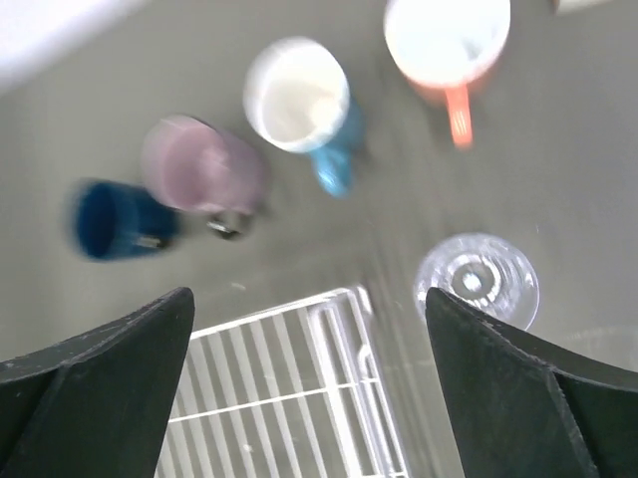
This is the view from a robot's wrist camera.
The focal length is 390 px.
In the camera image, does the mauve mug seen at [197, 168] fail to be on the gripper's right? yes
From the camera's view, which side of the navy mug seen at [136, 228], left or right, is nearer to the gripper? right
